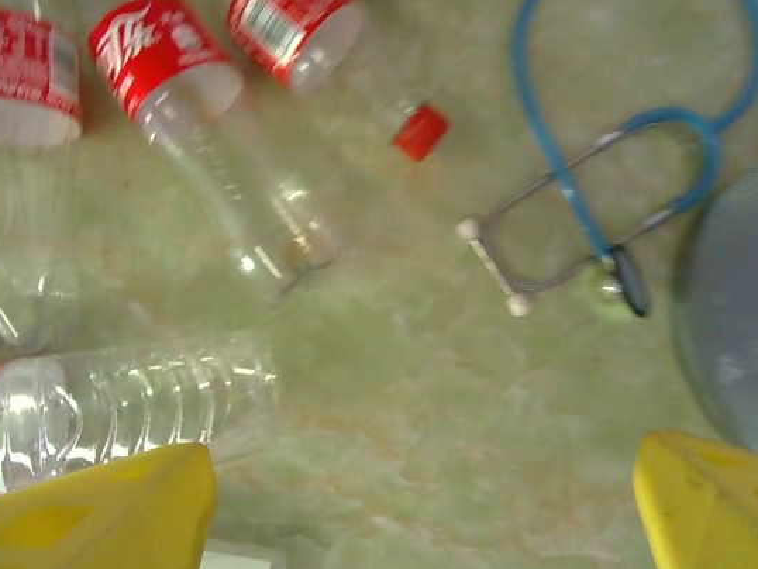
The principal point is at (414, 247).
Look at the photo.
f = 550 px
Q1. vector from the fingertips to the stethoscope, camera axes (x right, y down, z forward), in mm?
A1. [120, -16, 224]

